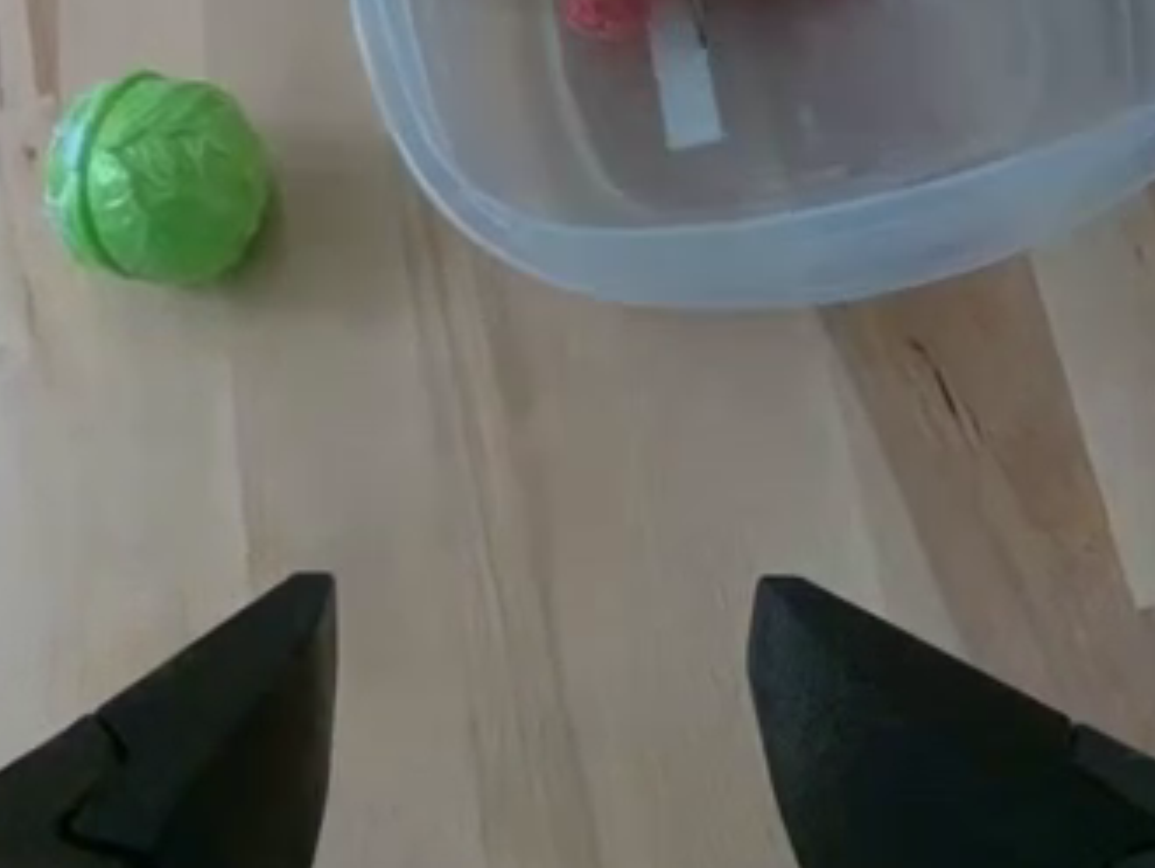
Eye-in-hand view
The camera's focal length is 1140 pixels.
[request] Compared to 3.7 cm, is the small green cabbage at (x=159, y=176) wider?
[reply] Yes.
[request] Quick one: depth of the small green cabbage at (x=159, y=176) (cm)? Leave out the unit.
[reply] 25.0
